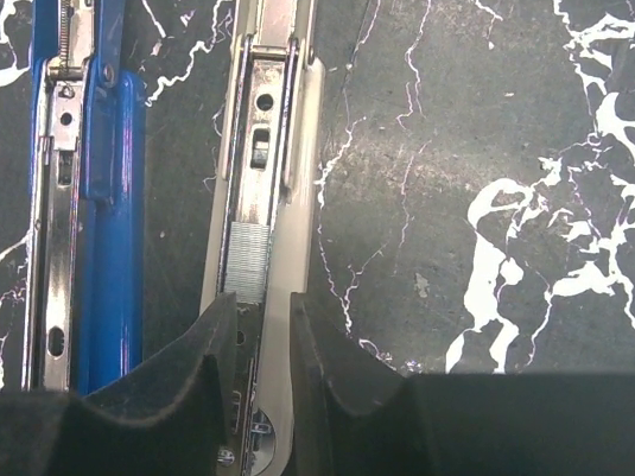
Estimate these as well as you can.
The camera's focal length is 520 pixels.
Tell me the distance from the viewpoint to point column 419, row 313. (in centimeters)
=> 18.0 centimeters
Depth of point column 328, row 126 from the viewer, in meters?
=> 0.180 meters
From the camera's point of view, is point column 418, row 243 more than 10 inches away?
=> nope
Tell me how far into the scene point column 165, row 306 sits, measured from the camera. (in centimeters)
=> 18.3 centimeters
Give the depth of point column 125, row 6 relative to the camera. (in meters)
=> 0.181 meters
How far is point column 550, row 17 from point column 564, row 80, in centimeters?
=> 2.2 centimeters
